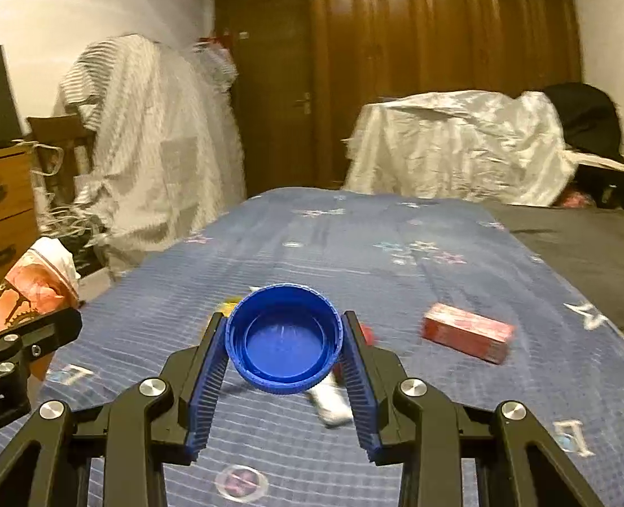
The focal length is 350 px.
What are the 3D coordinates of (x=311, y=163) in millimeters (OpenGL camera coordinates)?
(3, 706, -2692)

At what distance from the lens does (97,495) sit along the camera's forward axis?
0.655 ft

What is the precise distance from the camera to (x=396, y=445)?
0.228ft

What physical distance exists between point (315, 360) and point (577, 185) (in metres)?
1.71

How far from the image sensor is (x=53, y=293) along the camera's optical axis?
0.15 metres

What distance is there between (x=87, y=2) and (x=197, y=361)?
2.09 m

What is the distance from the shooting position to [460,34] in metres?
1.70

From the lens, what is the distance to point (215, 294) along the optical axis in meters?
0.58

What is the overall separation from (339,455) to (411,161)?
1478mm

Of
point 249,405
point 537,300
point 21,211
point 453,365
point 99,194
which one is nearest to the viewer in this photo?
point 249,405

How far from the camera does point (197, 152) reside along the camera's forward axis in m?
1.75

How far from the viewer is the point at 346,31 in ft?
6.06

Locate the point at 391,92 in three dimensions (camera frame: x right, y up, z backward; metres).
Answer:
(0.499, 0.970, -1.926)

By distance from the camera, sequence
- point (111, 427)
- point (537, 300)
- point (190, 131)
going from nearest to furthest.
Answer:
point (111, 427) < point (537, 300) < point (190, 131)

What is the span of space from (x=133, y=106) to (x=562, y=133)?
2.03 meters

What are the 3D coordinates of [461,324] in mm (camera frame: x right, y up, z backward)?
(209, -100, -448)

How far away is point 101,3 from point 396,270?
2036 millimetres

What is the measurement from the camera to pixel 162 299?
0.55 m

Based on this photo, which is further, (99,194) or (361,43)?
(361,43)

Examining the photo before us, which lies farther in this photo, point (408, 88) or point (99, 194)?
point (408, 88)

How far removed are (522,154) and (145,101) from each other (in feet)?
5.86

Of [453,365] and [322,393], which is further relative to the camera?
[453,365]

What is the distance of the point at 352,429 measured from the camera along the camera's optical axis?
312 millimetres
